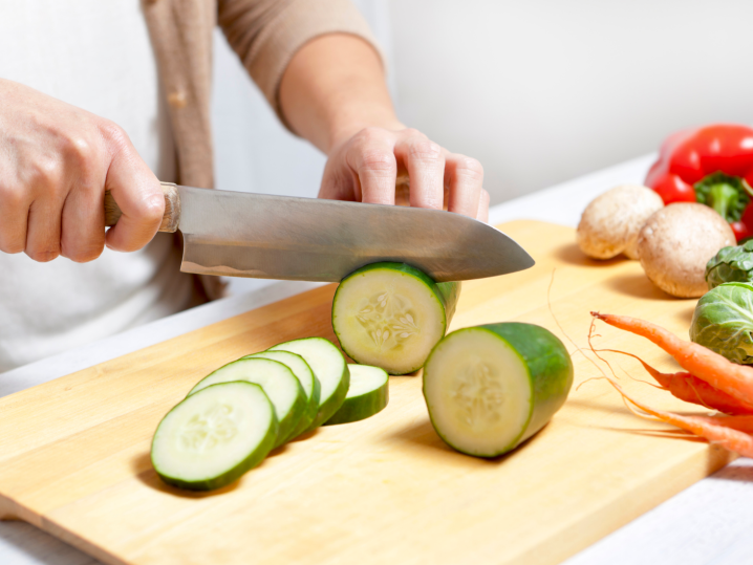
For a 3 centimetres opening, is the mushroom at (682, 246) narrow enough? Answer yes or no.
no
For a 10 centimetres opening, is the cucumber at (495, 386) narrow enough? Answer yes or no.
yes
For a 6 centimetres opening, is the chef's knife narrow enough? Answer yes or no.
yes
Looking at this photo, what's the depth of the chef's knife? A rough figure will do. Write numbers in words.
fifty-five centimetres
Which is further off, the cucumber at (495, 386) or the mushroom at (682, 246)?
the mushroom
